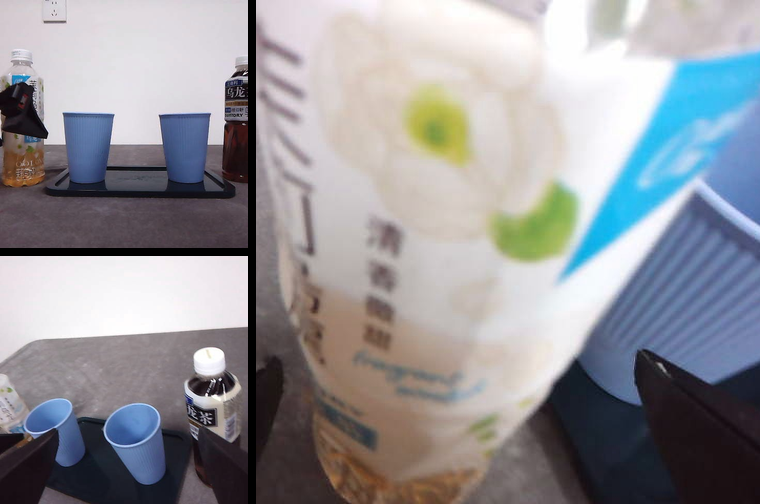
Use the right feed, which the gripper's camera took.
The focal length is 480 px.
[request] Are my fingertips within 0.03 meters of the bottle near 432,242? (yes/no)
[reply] no
